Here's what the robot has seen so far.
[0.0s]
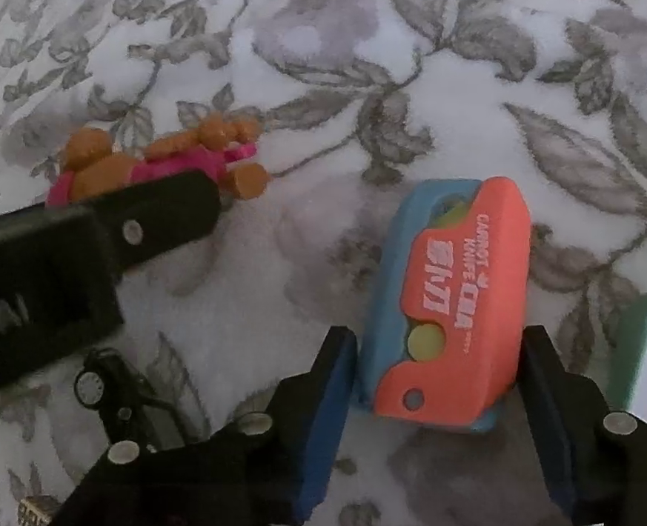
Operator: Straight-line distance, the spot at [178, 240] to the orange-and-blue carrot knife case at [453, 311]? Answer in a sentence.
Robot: A straight line from the spot at [178, 240] to the orange-and-blue carrot knife case at [453, 311] would be 7.1 cm long.
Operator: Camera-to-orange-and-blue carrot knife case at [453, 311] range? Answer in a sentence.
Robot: The distance between the lens and the orange-and-blue carrot knife case at [453, 311] is 10.2 cm.
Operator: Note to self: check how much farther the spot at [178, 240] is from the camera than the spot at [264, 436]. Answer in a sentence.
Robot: From the viewpoint, the spot at [178, 240] is farther than the spot at [264, 436] by approximately 3.6 cm.
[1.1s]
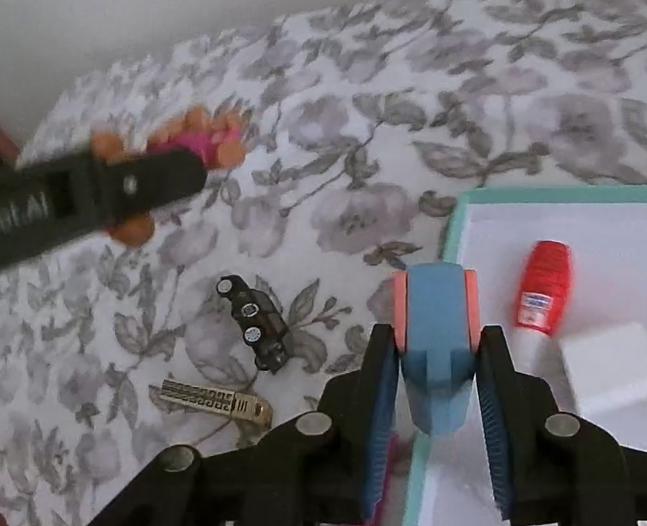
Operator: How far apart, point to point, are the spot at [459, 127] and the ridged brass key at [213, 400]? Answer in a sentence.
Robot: A string stretched from the spot at [459, 127] to the ridged brass key at [213, 400] would measure 25.3 cm.
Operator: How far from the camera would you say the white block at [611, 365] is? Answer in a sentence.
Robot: From where the picture was taken, the white block at [611, 365] is about 17.3 cm away.
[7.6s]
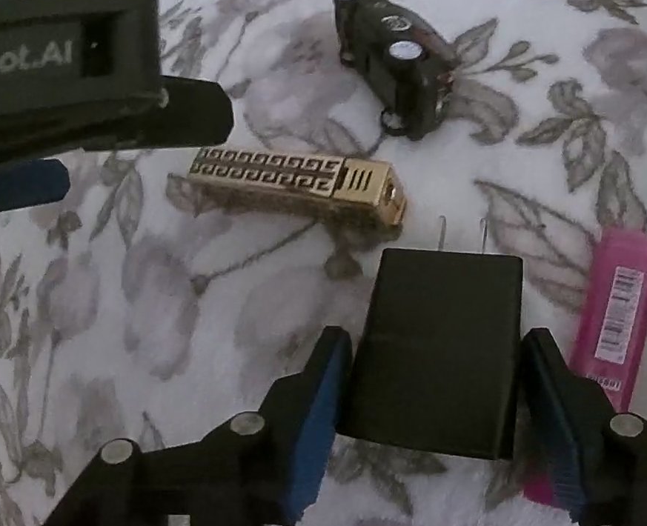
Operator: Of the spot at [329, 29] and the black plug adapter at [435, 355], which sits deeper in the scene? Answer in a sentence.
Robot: Depth comparison of the spot at [329, 29] and the black plug adapter at [435, 355]: the farther is the spot at [329, 29].
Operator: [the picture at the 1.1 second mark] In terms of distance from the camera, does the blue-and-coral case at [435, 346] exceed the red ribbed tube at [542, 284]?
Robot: no
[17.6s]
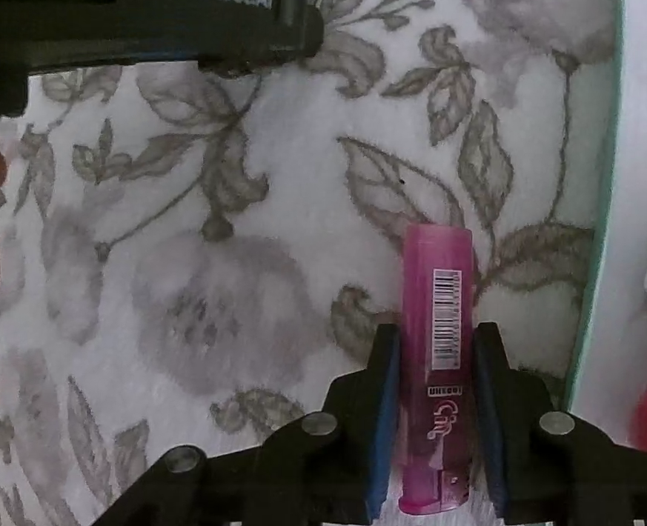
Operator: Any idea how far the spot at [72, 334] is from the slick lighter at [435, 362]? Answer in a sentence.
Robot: The spot at [72, 334] and the slick lighter at [435, 362] sit about 15.3 cm from each other.
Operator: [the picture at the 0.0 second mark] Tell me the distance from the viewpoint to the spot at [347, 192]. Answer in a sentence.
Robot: The spot at [347, 192] has a depth from the camera of 15.4 cm.
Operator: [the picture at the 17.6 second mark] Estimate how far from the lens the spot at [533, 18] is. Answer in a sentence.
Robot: Measured from the camera, the spot at [533, 18] is 12.8 cm away.
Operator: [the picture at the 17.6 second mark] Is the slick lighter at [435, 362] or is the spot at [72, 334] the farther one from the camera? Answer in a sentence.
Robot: Out of the slick lighter at [435, 362] and the spot at [72, 334], the one further from the camera is the spot at [72, 334].
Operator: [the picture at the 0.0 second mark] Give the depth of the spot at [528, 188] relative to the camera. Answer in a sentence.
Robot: The range from the camera to the spot at [528, 188] is 13.6 cm.
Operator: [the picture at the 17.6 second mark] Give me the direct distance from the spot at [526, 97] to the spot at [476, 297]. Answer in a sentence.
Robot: The distance separating the spot at [526, 97] and the spot at [476, 297] is roughly 6.5 cm.
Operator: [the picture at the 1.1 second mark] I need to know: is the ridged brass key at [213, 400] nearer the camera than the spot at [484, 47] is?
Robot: yes
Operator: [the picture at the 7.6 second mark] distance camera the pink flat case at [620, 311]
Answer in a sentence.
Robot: The camera sees the pink flat case at [620, 311] at a depth of 10.1 cm.
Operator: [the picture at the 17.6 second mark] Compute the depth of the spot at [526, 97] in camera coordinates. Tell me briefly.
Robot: The spot at [526, 97] sits 12.6 cm from the camera.
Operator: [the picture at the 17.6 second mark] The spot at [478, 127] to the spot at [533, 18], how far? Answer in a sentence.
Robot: As the crow flies, the spot at [478, 127] to the spot at [533, 18] is 4.8 cm.
